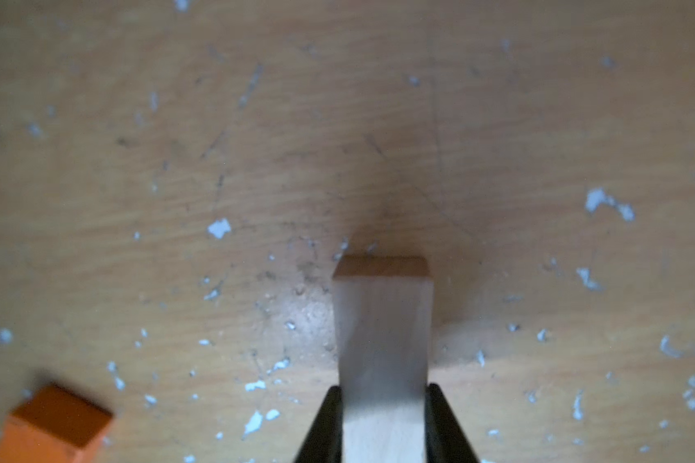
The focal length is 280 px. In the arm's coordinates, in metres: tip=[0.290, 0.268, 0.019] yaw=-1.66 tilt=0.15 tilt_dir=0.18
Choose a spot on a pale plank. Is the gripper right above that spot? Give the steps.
Pale plank: at (383, 327)
Where the gripper would land: (378, 400)
Offset right in the image ≈ 0.001 m
Offset up in the image ≈ 0.031 m
Image right, in the arm's axes = (cos(yaw), sin(yaw)) = (cos(-1.66), sin(-1.66)) = (-0.089, -0.996)
Image up, in the arm's axes = (-sin(yaw), cos(yaw)) = (0.996, -0.089)
Move = offset right × image right + offset up × image up = 0.001 × (-0.089, -0.996) + 0.031 × (0.996, -0.089) = (0.031, -0.004) m
Target = tip + move = (0.290, 0.268) + (0.031, -0.004) = (0.321, 0.264) m
Length of the move = √(0.031² + (-0.004)²) = 0.031 m
Lined up (within 0.02 m)? 0.031 ≥ 0.02, so no
